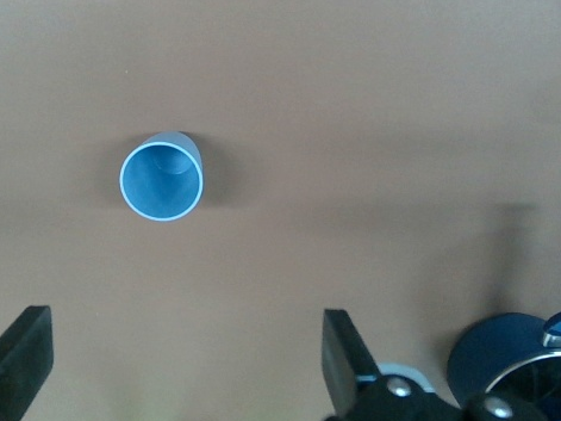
Q1. The cup at (162, 173) on the left side of the tool?
A1. Yes.

Q2. Along the gripper's forward direction, how far do the fingertips have left to the cup at (162, 173)?
A2. 0.372 metres.

